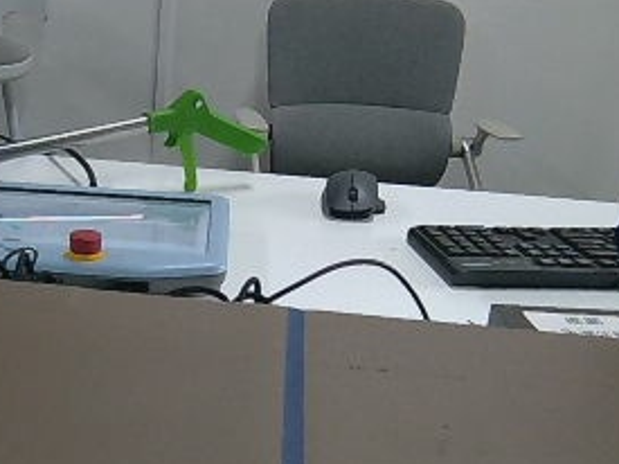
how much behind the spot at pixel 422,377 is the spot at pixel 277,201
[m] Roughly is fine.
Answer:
0.6m
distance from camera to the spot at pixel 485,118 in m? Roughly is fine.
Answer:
2.6m
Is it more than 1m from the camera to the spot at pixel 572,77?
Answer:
yes
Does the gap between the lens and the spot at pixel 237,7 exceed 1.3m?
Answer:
yes
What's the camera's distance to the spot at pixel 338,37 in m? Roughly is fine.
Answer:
2.3m
